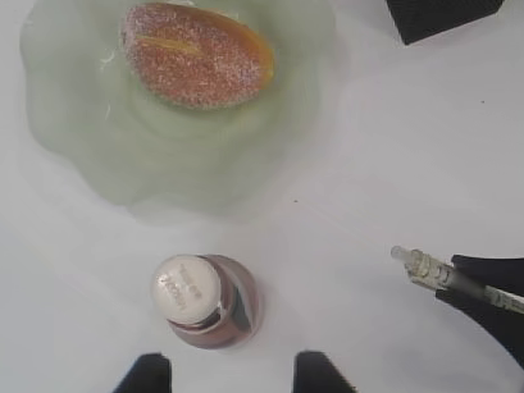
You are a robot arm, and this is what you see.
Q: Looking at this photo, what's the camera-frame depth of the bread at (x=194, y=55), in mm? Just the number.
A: 420
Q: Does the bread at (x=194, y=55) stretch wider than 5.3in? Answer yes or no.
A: No.
